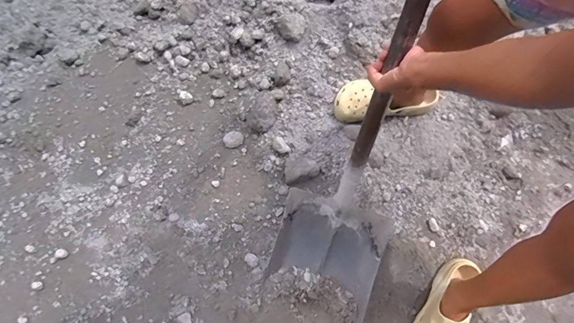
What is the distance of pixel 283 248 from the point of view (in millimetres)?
788

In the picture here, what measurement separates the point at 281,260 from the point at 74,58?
2.754 ft

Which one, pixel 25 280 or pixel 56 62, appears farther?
pixel 56 62

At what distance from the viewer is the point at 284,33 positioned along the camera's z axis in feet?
3.02

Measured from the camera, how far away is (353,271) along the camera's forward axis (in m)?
0.78

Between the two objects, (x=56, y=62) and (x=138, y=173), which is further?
(x=56, y=62)

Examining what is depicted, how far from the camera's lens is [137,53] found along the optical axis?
97.8cm

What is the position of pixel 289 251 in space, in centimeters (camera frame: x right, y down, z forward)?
(0.4, 20.9, 79.1)

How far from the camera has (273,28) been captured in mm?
929

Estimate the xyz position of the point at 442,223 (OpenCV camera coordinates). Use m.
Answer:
(0.394, 0.158, 0.875)

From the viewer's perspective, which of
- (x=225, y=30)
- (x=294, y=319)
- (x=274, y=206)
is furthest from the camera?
(x=225, y=30)

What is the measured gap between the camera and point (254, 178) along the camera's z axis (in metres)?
0.88

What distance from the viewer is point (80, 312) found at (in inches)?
30.79

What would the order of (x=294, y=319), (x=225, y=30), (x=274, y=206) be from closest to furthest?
(x=294, y=319) < (x=274, y=206) < (x=225, y=30)

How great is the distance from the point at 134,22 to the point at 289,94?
0.54m

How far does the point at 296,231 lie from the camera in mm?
785

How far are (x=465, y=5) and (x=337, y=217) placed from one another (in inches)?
17.76

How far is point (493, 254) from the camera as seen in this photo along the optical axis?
861 millimetres

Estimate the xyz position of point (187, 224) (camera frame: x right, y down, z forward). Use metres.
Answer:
(-0.248, 0.158, 0.834)

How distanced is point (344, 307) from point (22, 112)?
1.01 metres

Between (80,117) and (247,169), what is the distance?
49.3 centimetres

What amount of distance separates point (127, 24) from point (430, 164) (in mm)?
968

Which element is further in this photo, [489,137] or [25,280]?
[489,137]
